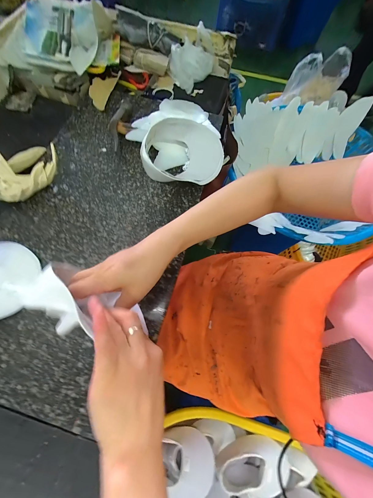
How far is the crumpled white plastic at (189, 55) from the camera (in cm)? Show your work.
Edges: (171, 76), (211, 42)
Real span ≈ 13.2 cm
Span in pixels = √((211 - 171)² + (76 - 42)²) = 52 px
Focal length ≈ 200 px
Depth = focal length · real span / span in pixels = 200 · 13.2 / 52 = 50.8 cm
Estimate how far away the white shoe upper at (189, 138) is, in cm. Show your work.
Edges: (140, 151), (223, 151)
Real span ≈ 16.6 cm
Span in pixels = 223 - 140 = 83 px
Depth = focal length · real span / span in pixels = 200 · 16.6 / 83 = 40.0 cm
